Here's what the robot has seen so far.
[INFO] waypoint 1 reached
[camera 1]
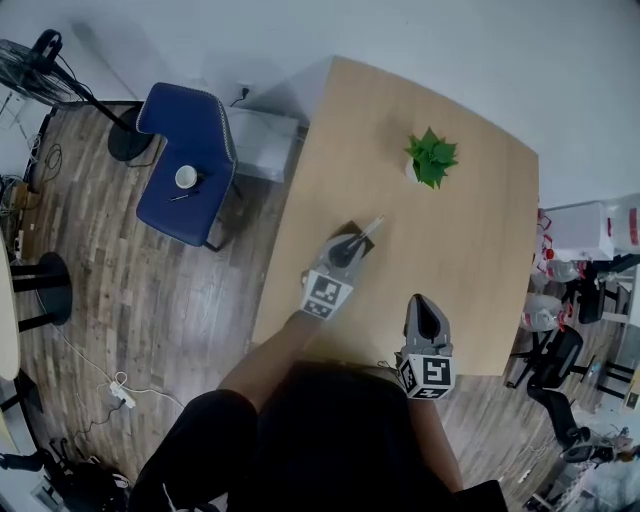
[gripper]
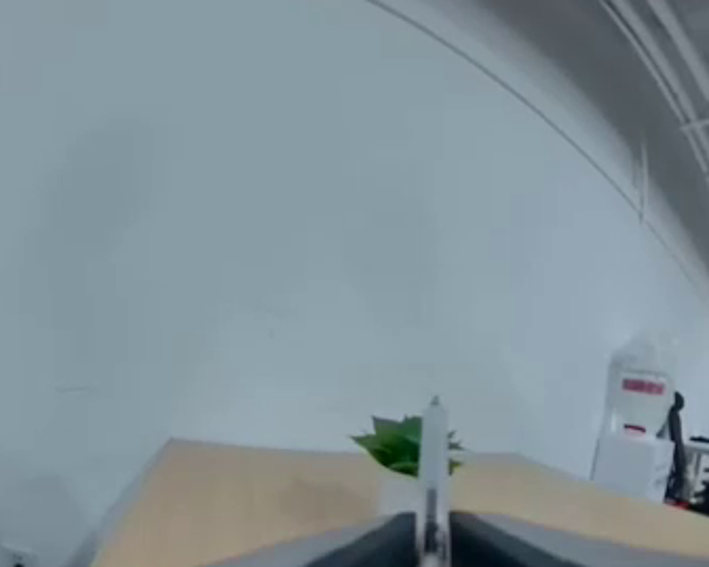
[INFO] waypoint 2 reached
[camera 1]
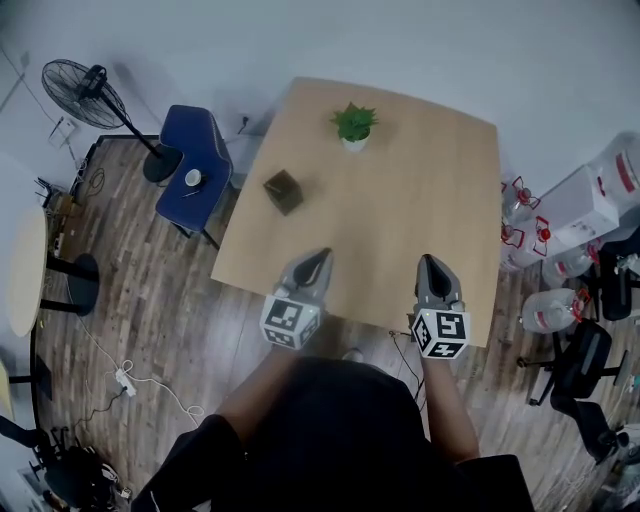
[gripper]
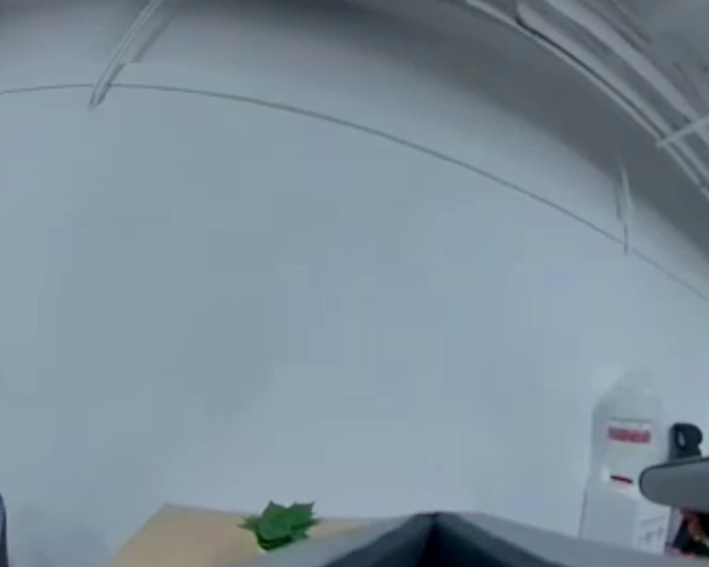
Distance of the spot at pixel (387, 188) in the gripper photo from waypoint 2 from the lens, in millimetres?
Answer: 1203 millimeters
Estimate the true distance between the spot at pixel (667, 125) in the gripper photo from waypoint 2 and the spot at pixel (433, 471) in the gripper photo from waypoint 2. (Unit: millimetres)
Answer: 2154 millimeters
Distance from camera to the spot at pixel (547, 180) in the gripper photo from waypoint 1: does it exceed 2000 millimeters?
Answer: no
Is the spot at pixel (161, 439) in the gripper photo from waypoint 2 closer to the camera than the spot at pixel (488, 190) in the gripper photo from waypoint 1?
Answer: yes
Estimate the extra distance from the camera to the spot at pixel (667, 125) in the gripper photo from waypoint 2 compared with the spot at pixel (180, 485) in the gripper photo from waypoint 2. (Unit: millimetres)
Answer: 431 millimeters
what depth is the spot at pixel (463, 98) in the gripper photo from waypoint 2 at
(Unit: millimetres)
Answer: 1464 millimeters
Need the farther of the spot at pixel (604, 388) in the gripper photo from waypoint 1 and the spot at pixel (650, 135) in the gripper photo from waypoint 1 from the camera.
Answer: the spot at pixel (650, 135) in the gripper photo from waypoint 1
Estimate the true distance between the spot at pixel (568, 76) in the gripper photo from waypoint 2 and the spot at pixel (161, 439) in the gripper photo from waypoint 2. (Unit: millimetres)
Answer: 2964 millimeters
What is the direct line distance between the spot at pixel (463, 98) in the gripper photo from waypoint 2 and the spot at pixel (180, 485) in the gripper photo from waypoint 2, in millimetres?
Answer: 1939 millimeters
